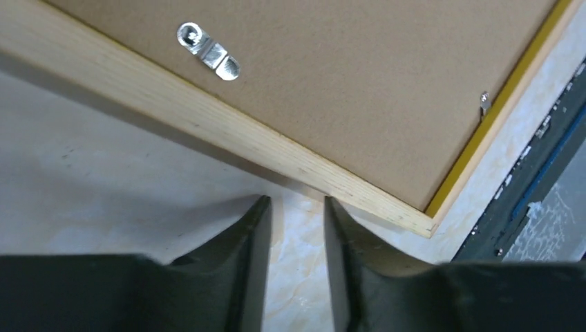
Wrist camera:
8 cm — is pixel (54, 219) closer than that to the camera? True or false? False
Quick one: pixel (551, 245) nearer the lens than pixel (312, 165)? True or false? False
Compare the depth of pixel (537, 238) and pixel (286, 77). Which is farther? pixel (537, 238)
